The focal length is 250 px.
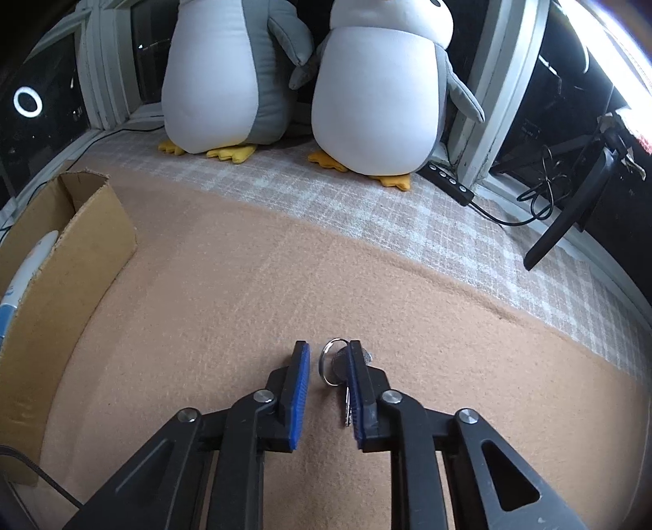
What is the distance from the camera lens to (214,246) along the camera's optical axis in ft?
0.541

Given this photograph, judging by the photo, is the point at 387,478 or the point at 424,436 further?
the point at 387,478

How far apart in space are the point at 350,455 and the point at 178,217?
8.25 inches

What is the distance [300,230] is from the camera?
0.178m

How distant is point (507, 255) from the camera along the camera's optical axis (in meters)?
0.192

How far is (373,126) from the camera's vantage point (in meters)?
0.170

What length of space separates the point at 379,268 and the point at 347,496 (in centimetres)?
13.9

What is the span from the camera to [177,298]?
0.140 m

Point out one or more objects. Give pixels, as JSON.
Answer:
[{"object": "black stand leg", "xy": [566, 220]}, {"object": "box", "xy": [69, 261]}]

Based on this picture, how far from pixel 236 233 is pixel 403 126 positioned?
0.155 m

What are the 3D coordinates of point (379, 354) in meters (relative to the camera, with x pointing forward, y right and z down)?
(0.134, 0.029, 0.039)

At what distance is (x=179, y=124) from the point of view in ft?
0.641

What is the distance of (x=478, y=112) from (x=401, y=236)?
132mm

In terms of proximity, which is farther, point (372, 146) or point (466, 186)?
point (466, 186)

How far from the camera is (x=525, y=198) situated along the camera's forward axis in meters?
0.197

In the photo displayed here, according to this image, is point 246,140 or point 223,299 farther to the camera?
point 246,140

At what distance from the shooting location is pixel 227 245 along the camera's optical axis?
0.544ft

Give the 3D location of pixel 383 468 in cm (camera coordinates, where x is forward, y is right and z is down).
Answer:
(9.9, 2.8, 9.3)
